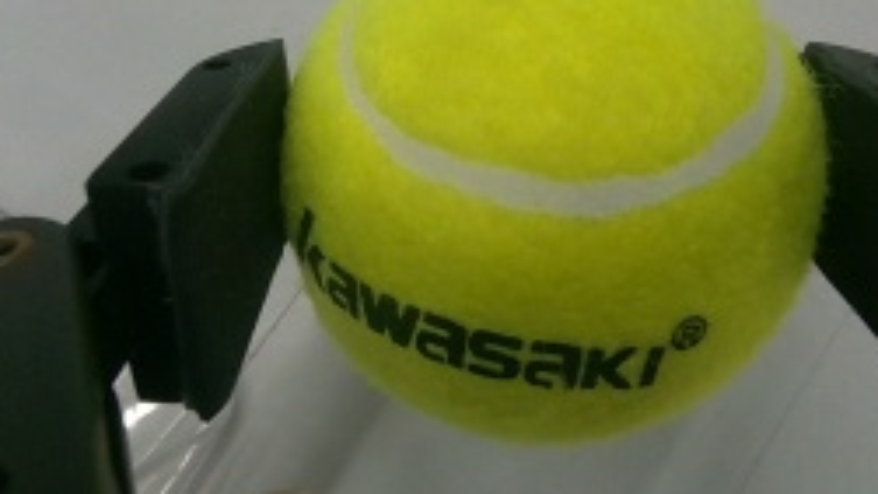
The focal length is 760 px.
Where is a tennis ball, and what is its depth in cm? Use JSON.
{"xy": [550, 152], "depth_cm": 8.1}
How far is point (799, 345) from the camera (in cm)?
14.8
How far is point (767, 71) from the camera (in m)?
0.092
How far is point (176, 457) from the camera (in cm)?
14.0
